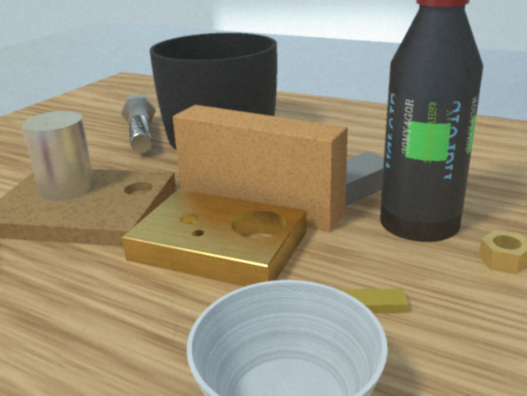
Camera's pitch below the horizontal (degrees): 27°
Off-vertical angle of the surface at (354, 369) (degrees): 27°
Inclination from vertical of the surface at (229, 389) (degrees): 29°
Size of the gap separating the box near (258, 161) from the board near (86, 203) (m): 0.011 meters
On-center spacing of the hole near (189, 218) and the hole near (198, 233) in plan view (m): 0.021 meters
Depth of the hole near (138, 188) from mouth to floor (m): 0.007 meters
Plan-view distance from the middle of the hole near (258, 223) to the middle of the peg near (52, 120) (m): 0.166 meters
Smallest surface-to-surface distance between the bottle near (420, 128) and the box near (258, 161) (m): 0.025 meters
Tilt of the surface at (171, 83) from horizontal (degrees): 88°
